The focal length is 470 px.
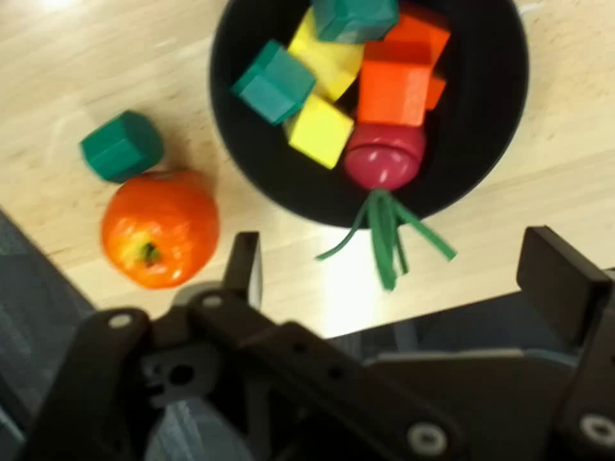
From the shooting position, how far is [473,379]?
0.279 feet

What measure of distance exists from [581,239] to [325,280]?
0.217 m

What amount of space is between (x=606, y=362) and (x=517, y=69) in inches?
8.50

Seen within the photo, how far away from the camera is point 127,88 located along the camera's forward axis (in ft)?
1.118

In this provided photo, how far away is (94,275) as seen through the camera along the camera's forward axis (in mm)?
435

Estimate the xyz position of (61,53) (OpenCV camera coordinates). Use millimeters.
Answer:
(-168, -122, 332)

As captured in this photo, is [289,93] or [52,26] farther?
[52,26]

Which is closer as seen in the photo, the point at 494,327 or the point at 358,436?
the point at 358,436

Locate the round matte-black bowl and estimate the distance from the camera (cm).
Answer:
(485, 114), 27.7 cm

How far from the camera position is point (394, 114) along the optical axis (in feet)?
0.862

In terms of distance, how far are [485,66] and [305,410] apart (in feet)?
0.829

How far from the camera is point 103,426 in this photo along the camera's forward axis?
7.6cm

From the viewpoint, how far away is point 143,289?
0.447 m

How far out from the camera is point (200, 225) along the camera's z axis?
1.015ft

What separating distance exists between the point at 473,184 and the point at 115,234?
22.1 centimetres

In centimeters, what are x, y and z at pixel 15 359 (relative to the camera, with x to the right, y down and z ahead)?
(-99.5, 44.2, 165.6)

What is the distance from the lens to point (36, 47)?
332 mm
